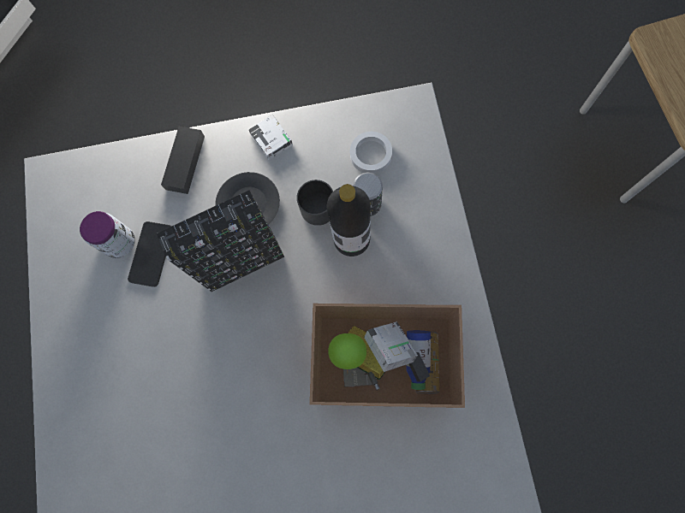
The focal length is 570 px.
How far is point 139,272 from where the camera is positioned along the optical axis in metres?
1.357

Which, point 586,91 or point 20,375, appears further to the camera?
point 586,91

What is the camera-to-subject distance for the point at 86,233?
4.153ft

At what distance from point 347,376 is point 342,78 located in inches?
55.61

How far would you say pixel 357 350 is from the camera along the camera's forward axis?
1147 mm

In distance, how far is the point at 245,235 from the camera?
3.669ft

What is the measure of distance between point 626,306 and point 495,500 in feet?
3.571

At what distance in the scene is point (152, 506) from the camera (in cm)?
122.9

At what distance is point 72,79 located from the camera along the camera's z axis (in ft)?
7.619

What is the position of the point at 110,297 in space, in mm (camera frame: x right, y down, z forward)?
(-552, 97, 1353)

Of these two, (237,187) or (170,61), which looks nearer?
(237,187)

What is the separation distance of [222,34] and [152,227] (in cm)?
128.3

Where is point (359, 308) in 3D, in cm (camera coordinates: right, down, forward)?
(3.4, 10.7, 117.0)

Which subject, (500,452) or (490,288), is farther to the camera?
(490,288)

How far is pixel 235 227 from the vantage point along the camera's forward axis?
1.060 metres

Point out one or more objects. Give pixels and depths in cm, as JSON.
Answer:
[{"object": "box", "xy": [222, 243], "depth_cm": 109.9}, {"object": "jar", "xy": [107, 234], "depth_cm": 126.3}, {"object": "phone", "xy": [148, 256], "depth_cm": 136.6}]

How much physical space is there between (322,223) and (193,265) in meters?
0.353

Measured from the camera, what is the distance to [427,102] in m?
1.449
